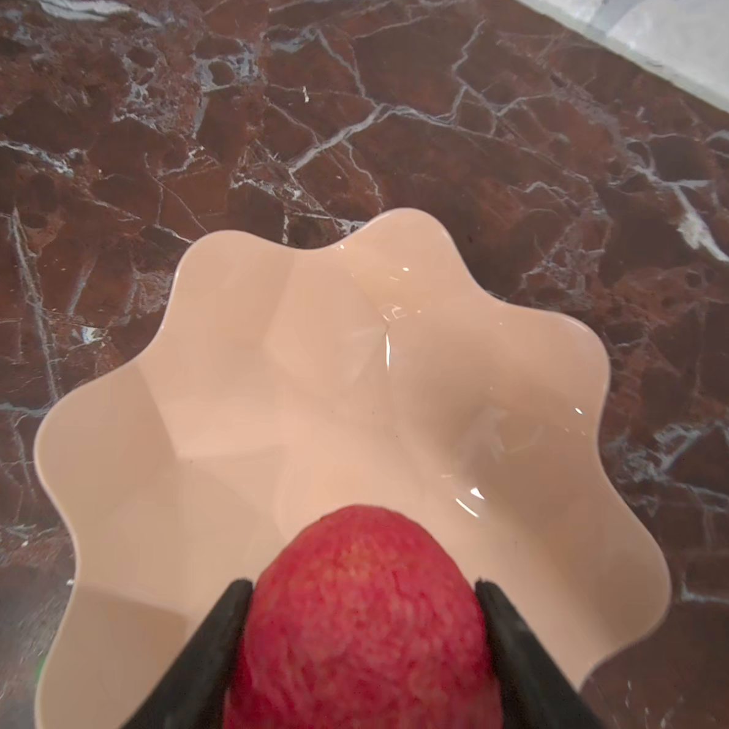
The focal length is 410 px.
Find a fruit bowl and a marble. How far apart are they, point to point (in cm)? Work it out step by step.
Fruit bowl: at (333, 378), depth ≈ 23.0 cm
Marble: at (19, 143), depth ≈ 26.4 cm
Difference across the image ≈ 24.5 cm
Depth difference = 26.4 - 23.0 = 3.4 cm
Distance = √(difference across the image² + depth difference²) = √(24.5² + 3.4²) = 24.7 cm
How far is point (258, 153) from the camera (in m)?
0.273
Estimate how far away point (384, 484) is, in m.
0.227
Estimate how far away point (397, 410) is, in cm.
23.2
